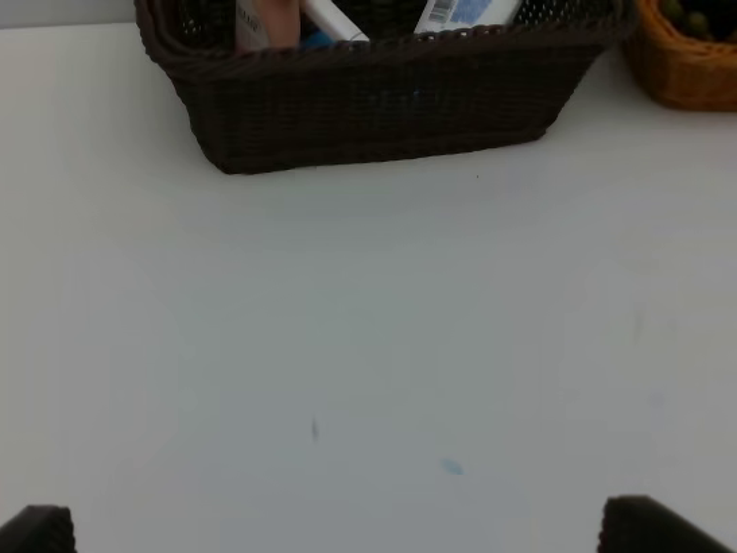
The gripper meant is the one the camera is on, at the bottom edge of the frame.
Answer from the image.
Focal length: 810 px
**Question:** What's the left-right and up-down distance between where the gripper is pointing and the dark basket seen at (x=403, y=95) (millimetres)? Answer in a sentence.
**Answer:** You point straight at the dark basket seen at (x=403, y=95) after moving 50mm right and 15mm up.

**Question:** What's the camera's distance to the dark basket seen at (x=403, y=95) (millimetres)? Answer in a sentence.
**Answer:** The range from the camera to the dark basket seen at (x=403, y=95) is 467mm.

